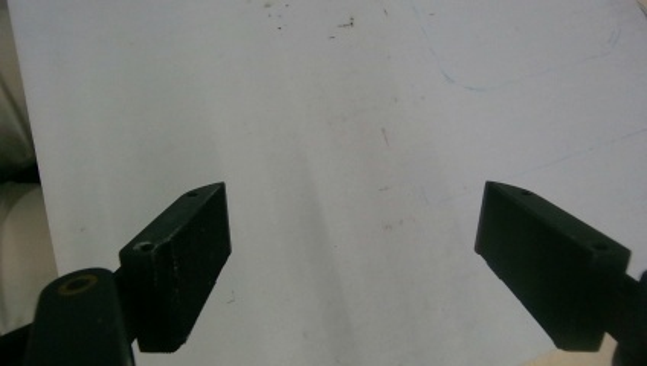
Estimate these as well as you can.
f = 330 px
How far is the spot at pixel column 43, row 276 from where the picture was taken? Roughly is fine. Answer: 32 cm
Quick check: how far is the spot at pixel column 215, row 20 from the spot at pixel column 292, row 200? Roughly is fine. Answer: 15 cm
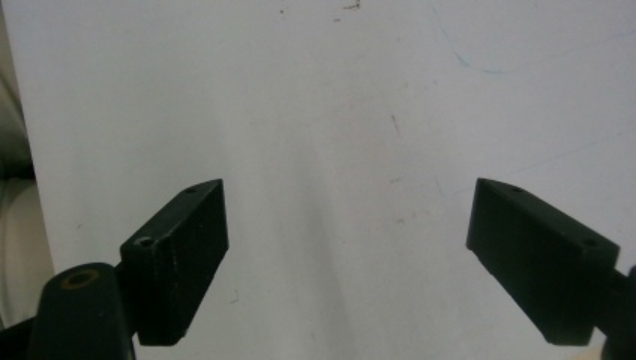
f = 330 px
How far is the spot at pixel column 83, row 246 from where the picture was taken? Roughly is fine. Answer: 20 cm
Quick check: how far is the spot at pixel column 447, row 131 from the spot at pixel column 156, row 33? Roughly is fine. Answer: 22 cm
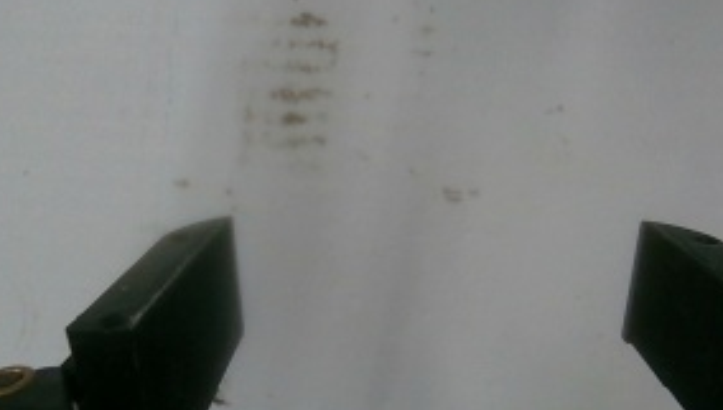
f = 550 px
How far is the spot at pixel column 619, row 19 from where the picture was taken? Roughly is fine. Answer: 24 cm
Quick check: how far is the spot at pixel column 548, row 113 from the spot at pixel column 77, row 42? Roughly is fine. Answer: 22 cm
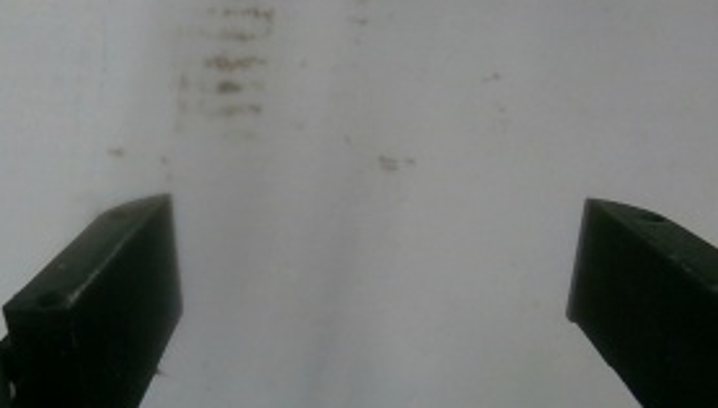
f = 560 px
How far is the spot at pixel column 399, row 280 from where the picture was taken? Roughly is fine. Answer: 25 cm
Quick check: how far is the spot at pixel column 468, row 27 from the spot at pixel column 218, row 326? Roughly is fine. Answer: 18 cm
